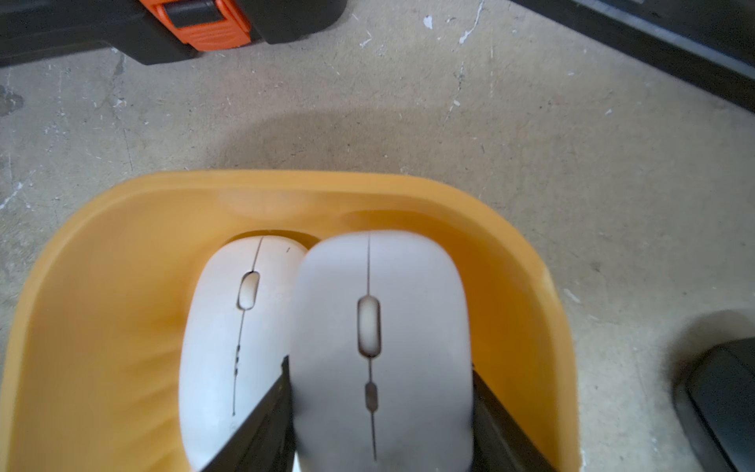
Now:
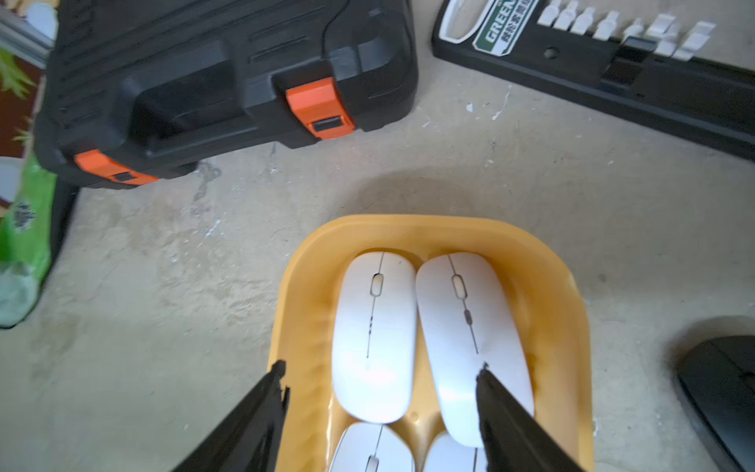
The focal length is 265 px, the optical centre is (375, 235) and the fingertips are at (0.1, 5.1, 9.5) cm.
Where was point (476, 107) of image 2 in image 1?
[438, 22]
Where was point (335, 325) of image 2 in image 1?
[182, 359]
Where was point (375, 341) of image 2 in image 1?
[244, 386]
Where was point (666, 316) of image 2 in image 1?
[667, 314]
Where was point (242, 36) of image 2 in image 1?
out of view
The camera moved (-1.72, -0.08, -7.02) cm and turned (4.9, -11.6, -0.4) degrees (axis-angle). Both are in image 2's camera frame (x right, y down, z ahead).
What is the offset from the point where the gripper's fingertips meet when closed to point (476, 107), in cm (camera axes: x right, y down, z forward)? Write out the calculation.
In image 1: (438, 22)
Lens distortion: small
With the camera's turn undone = (438, 22) rotated by (-4.9, 11.6, 0.4) degrees = (494, 45)
Parallax in y = 45 - 107 = -62 px
Pixels from centre = 45 - 235 = -190 px
Depth = (focal length · move down - pixels from centre · move ahead) / parallax = (265 · (-0.08) - (-190) · (-7.02)) / (-62) = (-21.2 - 1333.8) / (-62) = -1355 / (-62) = 21.9 cm
Right of the camera ≈ 8.4 cm
Down from the camera ≈ -9.8 cm
Offset = (right, down, depth) - fingertips = (8.4, -9.8, 21.9) - (0.1, 5.1, 9.5) = (8.3, -14.9, 12.4) cm
Between the fingers? no
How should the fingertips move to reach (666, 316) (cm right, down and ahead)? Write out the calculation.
In image 1: (667, 314)
Lens distortion: small
With the camera's turn undone = (667, 314) rotated by (-4.9, 11.6, 0.4) degrees = (838, 373)
Parallax in x = 838 - 666 = 172 px
Pixels from centre = 838 - 375 = 463 px
Depth = (focal length · move right - pixels from centre · move ahead) / parallax = (265 · (-1.72) - 463 · (-7.02)) / 172 = (-455.8 - (-3250.26)) / 172 = 2794.46 / 172 = 16.2 cm
Right of the camera ≈ 17.9 cm
Down from the camera ≈ 4.7 cm
Offset = (right, down, depth) - fingertips = (17.9, 4.7, 16.2) - (0.1, 5.1, 9.5) = (17.8, -0.4, 6.7) cm
Between the fingers? no
